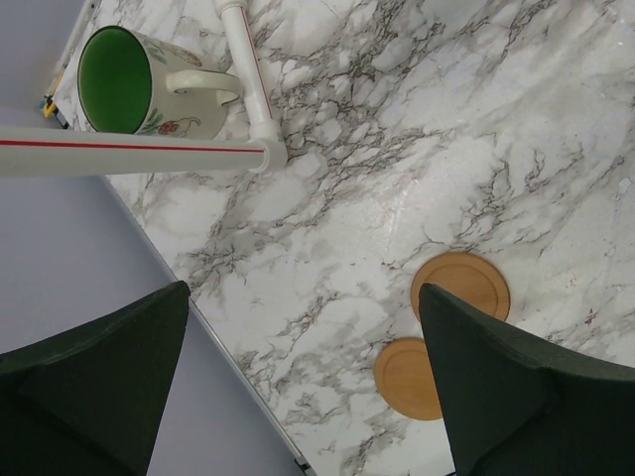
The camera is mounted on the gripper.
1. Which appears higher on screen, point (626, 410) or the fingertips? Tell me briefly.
The fingertips are higher in the shot.
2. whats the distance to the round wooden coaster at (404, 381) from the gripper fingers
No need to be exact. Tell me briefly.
Close to 30 cm.
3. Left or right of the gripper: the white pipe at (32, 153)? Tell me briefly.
Left, I think.
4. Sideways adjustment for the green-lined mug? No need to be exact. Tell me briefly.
Roughly 18 cm to the left for the green-lined mug.
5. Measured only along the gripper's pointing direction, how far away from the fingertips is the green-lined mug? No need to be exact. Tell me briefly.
31 cm more.
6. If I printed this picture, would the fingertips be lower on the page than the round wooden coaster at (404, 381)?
No.
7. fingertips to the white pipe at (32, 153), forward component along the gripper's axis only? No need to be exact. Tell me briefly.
I'd say 7 cm.
